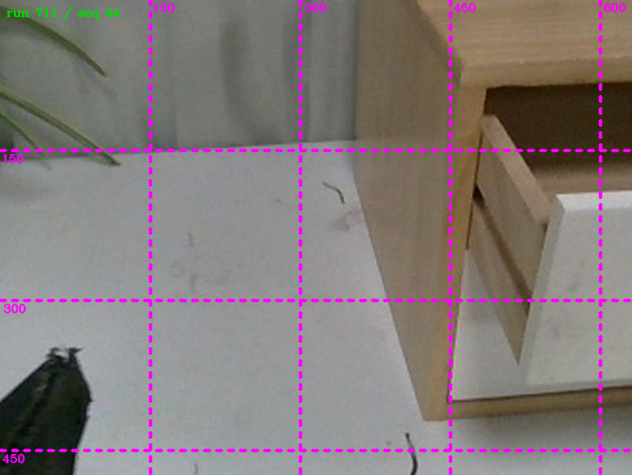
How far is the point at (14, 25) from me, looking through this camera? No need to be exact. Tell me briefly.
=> The point at (14, 25) is at a depth of 588 mm.
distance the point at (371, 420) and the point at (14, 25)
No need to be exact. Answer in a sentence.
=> The point at (371, 420) and the point at (14, 25) sit about 411 mm from each other.
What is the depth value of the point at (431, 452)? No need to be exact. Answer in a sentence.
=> The point at (431, 452) has a depth from the camera of 413 mm.
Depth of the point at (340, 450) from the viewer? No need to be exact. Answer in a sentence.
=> From where the picture was taken, the point at (340, 450) is about 415 mm away.
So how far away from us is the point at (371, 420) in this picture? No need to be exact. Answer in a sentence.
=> The point at (371, 420) has a depth from the camera of 432 mm.
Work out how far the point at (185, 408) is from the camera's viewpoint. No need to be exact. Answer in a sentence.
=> The distance from the camera to the point at (185, 408) comes out to 439 mm.
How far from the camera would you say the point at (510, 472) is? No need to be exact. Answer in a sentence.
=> The z-distance from the camera to the point at (510, 472) is 402 mm.
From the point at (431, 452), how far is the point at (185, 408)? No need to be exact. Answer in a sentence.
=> The 3D distance between the point at (431, 452) and the point at (185, 408) comes to 138 mm.
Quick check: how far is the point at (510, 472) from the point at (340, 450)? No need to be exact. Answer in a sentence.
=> The distance from the point at (510, 472) to the point at (340, 450) is 87 mm.
